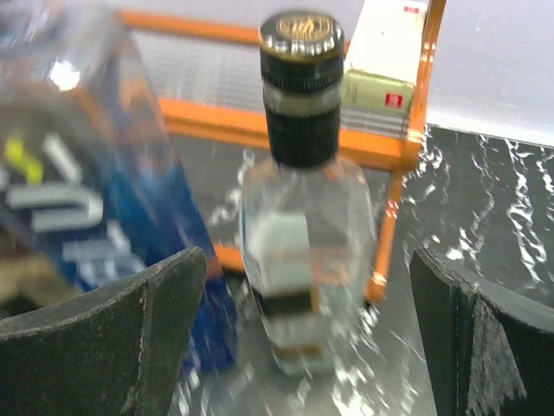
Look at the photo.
> How far must I translate sideways so my jaws align with the rack seen at [232, 126] in millimetres?
Probably 60 millimetres left.
> Give me the range from the camera to the rack seen at [232, 126]. (in millimetres)
Around 272 millimetres.
